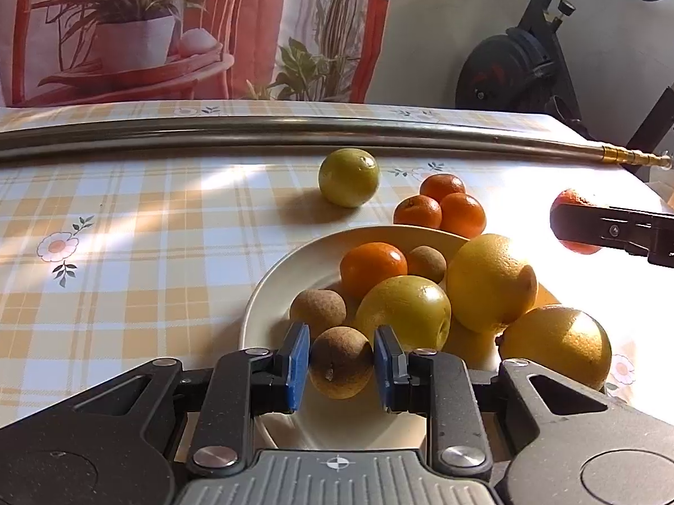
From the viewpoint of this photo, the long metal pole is 36 cm away.
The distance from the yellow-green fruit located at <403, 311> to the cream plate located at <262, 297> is 7 cm.
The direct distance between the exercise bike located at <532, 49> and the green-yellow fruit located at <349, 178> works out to 114 cm.
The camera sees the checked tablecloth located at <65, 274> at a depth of 22 cm.
